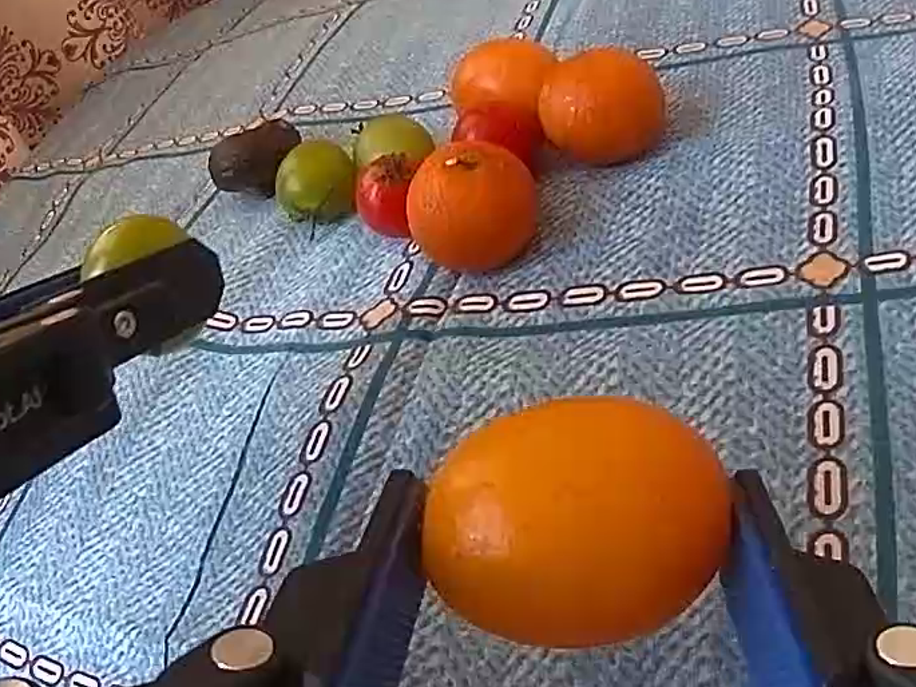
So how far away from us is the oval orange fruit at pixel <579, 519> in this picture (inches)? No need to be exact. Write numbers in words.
four inches
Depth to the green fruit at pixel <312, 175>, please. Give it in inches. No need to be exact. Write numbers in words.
eleven inches
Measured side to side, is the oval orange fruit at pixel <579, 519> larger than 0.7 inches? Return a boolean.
true
